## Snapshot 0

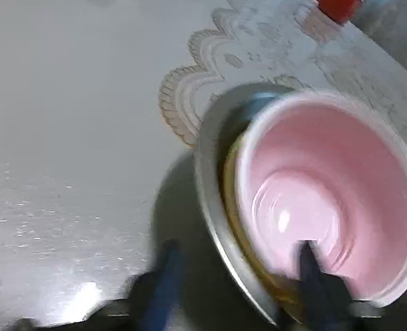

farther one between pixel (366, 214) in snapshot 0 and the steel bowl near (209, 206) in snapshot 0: pixel (366, 214) in snapshot 0
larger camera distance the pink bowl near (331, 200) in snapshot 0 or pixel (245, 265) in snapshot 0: pink bowl near (331, 200) in snapshot 0
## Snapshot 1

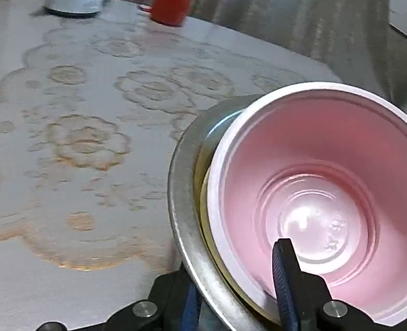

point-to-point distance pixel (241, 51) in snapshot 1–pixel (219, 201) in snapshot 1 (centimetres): 66.5
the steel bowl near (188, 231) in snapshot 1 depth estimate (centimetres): 10.8
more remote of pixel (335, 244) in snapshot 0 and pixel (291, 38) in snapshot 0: pixel (291, 38) in snapshot 0
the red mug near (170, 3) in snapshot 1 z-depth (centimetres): 65.2
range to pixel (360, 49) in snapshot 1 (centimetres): 177.7
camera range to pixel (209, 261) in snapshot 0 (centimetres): 16.3
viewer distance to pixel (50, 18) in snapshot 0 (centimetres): 22.2
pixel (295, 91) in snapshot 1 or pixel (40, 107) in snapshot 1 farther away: pixel (40, 107) in snapshot 1
